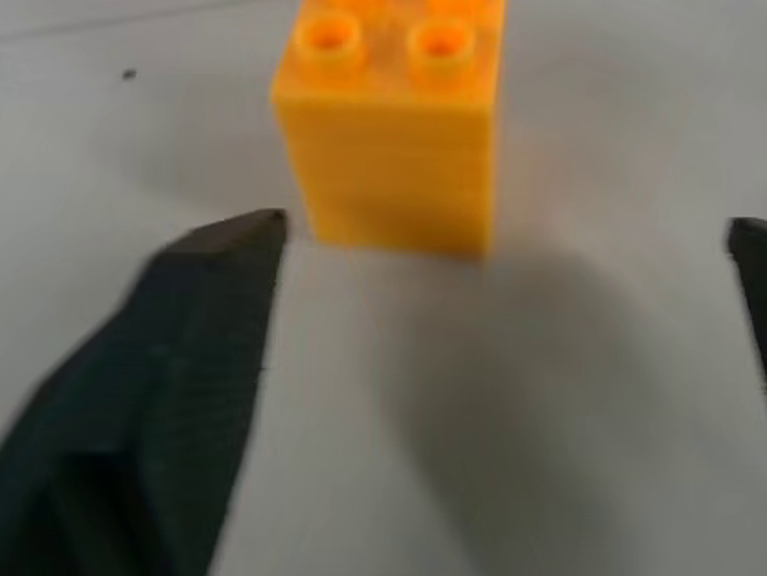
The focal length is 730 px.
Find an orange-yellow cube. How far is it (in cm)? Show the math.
Pixel: (396, 94)
Edge pixels: (271, 92), (495, 105)
Size in pixels = sqrt((495 - 271)^2 + (105 - 92)^2) = 224 px
Physical size ≈ 3.4 cm
Distance = focal length * physical size / size in pixels = 730 * 3.4 / 224 = 11.1 cm
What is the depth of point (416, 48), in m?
0.108
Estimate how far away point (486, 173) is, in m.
0.118
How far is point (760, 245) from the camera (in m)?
0.094
